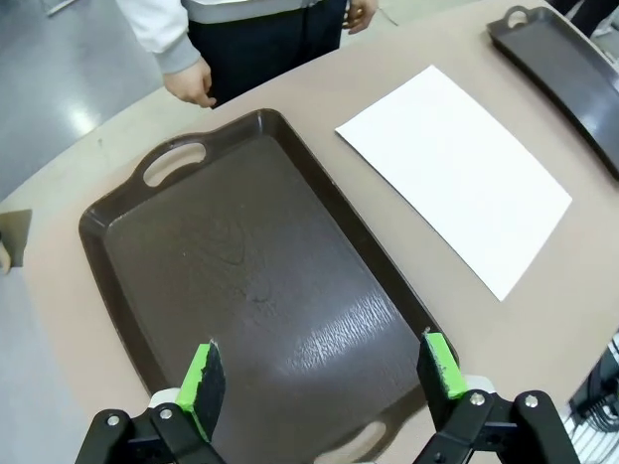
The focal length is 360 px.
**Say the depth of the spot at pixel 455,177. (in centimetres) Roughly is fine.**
It's roughly 44 centimetres from the lens.

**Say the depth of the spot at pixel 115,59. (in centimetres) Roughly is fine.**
It's roughly 177 centimetres from the lens.

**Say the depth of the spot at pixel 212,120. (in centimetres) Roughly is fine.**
It's roughly 45 centimetres from the lens.

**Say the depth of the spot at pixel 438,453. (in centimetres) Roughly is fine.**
It's roughly 7 centimetres from the lens.

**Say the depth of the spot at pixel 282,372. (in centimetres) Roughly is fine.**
It's roughly 35 centimetres from the lens.

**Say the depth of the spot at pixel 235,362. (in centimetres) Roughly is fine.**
It's roughly 35 centimetres from the lens.

